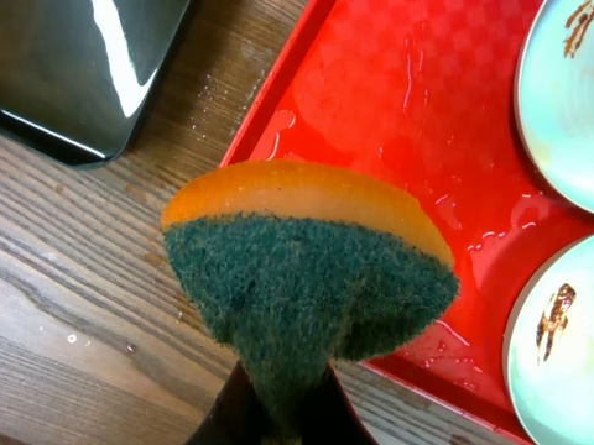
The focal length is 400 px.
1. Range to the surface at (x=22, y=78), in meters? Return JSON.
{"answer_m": 0.237}
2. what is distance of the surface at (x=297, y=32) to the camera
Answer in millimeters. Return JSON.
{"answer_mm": 242}
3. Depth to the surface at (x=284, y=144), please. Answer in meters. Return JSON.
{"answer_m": 0.262}
